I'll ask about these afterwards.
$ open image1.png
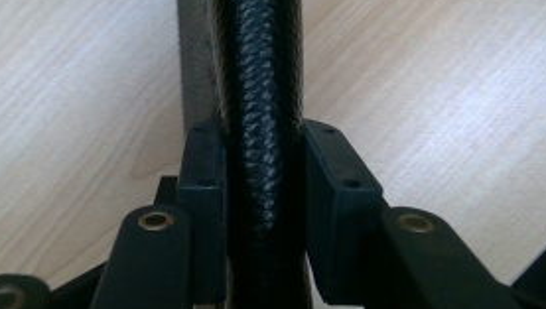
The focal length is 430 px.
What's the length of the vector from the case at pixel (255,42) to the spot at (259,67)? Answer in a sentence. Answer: A string stretched from the case at pixel (255,42) to the spot at (259,67) would measure 6 millimetres.
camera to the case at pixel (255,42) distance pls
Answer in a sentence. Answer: The depth at the case at pixel (255,42) is 90 millimetres.
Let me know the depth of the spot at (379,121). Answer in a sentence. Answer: The distance between the lens and the spot at (379,121) is 182 millimetres.
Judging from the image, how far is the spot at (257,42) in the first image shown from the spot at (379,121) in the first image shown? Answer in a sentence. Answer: Between the spot at (257,42) in the first image shown and the spot at (379,121) in the first image shown, the distance is 103 millimetres.
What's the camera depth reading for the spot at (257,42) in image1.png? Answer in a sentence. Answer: The z-distance from the camera to the spot at (257,42) in image1.png is 90 millimetres.
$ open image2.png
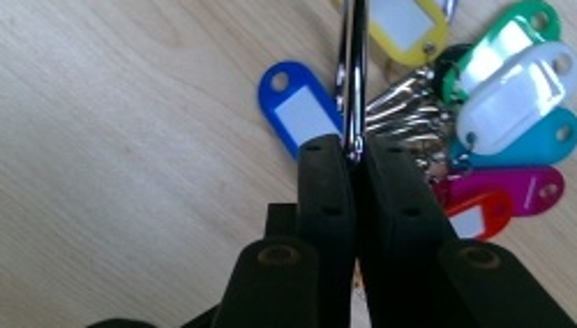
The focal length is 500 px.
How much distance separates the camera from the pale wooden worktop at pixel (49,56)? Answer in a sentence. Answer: Measured from the camera, the pale wooden worktop at pixel (49,56) is 167 millimetres away.
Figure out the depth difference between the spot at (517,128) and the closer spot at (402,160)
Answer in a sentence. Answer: The offset in depth of the spot at (517,128) relative to the spot at (402,160) is 60 millimetres.
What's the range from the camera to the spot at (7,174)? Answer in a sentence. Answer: The spot at (7,174) sits 176 millimetres from the camera.
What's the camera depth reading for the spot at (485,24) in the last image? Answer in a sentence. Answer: From the lens, the spot at (485,24) in the last image is about 167 millimetres away.
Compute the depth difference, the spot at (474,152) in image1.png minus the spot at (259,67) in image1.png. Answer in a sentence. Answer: The range offset of the spot at (474,152) in image1.png beyond the spot at (259,67) in image1.png is 95 millimetres.
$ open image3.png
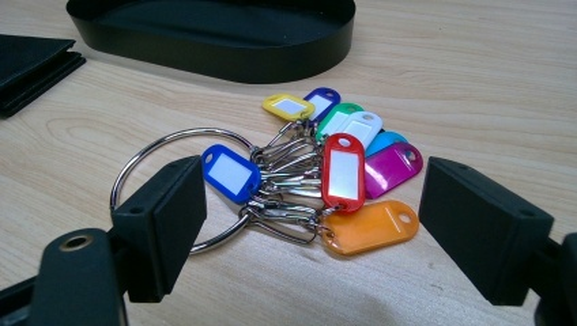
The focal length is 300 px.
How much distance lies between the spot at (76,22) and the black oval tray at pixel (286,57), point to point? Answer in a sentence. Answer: The distance of the spot at (76,22) from the black oval tray at pixel (286,57) is about 205 millimetres.
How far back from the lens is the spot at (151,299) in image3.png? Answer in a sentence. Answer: By my estimate, the spot at (151,299) in image3.png is 68 millimetres from the camera.
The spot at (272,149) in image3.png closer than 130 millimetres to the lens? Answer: no
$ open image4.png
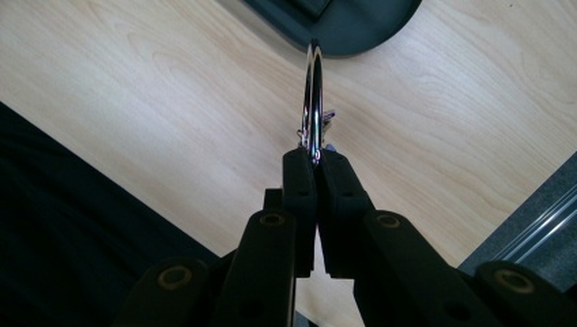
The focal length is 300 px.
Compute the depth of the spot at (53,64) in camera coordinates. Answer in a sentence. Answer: In camera coordinates, the spot at (53,64) has a depth of 296 millimetres.
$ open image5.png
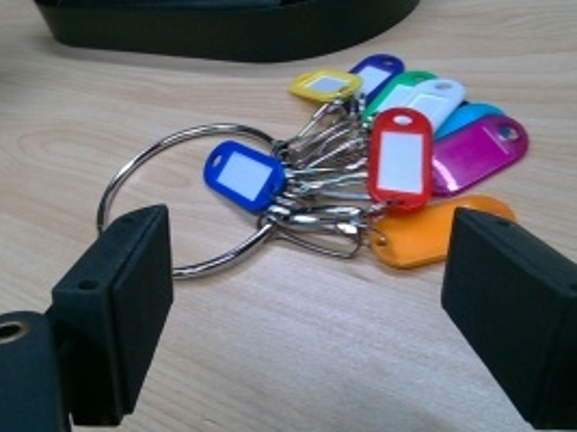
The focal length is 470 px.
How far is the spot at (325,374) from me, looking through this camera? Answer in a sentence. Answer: The image puts the spot at (325,374) at a depth of 132 millimetres.
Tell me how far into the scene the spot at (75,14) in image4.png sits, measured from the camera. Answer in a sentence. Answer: The camera sees the spot at (75,14) in image4.png at a depth of 284 millimetres.
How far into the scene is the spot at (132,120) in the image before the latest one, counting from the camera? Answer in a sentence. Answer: From where the picture was taken, the spot at (132,120) in the image before the latest one is about 306 millimetres away.
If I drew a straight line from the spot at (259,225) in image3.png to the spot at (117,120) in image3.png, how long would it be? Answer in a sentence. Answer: distance from the spot at (259,225) in image3.png to the spot at (117,120) in image3.png is roughly 138 millimetres
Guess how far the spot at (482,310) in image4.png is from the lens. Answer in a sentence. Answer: The spot at (482,310) in image4.png is at a depth of 48 millimetres.
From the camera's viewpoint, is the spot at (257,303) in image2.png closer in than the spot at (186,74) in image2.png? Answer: yes
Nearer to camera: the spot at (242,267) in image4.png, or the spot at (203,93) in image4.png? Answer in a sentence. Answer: Comparing how far the spot at (242,267) in image4.png and the spot at (203,93) in image4.png are from the camera, the nearer is the spot at (242,267) in image4.png.
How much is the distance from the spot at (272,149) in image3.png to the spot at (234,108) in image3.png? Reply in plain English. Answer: Straight-line distance, the spot at (272,149) in image3.png to the spot at (234,108) in image3.png: 59 millimetres.
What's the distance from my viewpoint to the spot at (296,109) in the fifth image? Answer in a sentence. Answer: In camera coordinates, the spot at (296,109) in the fifth image has a depth of 223 millimetres.
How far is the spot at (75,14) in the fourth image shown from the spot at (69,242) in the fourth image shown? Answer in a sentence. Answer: From the spot at (75,14) in the fourth image shown to the spot at (69,242) in the fourth image shown it is 246 millimetres.
